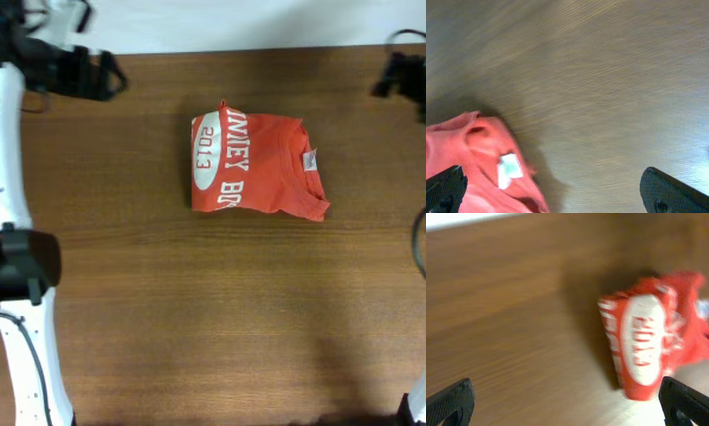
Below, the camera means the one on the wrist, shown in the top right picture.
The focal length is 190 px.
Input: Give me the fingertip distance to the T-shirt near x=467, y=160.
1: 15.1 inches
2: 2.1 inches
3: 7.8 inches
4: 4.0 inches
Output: 3
